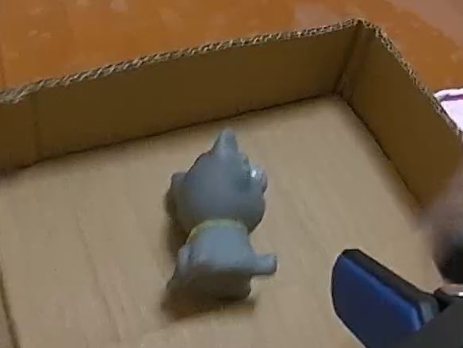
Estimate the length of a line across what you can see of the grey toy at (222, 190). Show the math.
True size ≈ 8.2 cm
Edge pixels: (222, 131), (222, 299)
Apparent size = 299 − 131 = 168 px
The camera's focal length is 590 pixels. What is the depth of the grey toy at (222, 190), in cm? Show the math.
Distance = focal length × true size ÷ apparent size = 590 × 8.2 ÷ 168 = 28.8 cm
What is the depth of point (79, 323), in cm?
27.3
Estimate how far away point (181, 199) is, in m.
0.29
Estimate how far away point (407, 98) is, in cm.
32.3
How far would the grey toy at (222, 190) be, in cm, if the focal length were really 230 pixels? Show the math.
Distance = focal length × true size ÷ apparent size = 230 × 8.2 ÷ 168 = 11.2 cm
